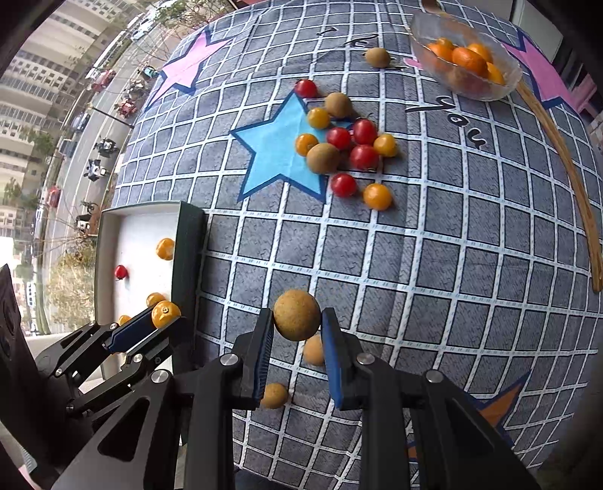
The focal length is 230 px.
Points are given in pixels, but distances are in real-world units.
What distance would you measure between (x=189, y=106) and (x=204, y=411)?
352 mm

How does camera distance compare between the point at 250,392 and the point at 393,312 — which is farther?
the point at 393,312

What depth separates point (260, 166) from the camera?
216 millimetres

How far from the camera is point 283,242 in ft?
0.664

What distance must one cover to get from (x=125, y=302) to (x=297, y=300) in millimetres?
306

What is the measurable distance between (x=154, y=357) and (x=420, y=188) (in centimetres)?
23.0

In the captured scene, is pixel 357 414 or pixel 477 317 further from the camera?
pixel 357 414

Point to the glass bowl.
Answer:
(466,60)

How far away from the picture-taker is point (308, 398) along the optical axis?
186mm

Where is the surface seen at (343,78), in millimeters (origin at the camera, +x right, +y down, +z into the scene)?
(51, -192, 189)

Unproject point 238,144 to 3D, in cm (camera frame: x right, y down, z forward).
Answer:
(-6.3, -12.4, 22.8)

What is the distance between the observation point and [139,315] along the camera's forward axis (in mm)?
145

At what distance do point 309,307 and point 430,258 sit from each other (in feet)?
0.363

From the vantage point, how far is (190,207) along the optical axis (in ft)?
0.699

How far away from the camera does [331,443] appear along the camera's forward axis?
174mm

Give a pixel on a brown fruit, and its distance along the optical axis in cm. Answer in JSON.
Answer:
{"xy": [297, 315], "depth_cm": 11.4}

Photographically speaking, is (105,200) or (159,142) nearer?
(159,142)

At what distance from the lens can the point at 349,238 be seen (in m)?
0.184

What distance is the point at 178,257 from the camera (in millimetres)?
203
